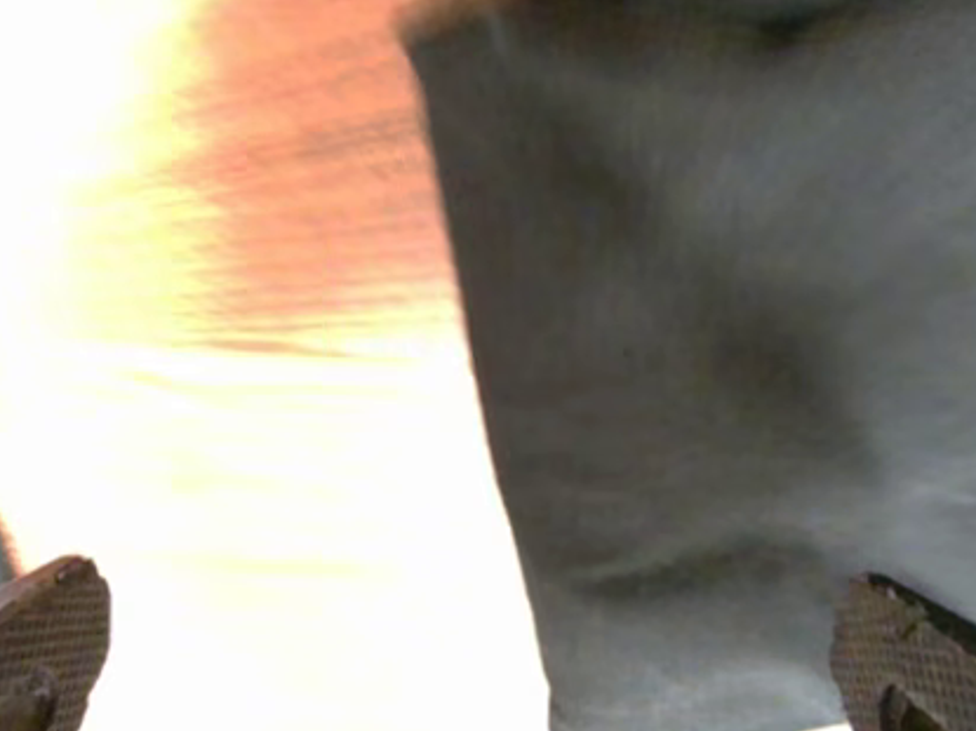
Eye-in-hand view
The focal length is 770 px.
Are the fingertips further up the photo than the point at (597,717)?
yes
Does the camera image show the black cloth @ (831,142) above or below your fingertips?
above
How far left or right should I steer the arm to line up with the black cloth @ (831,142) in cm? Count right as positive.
6.1
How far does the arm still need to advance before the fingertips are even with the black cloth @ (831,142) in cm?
5.9
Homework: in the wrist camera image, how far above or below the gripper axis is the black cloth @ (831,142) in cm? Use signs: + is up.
4.4
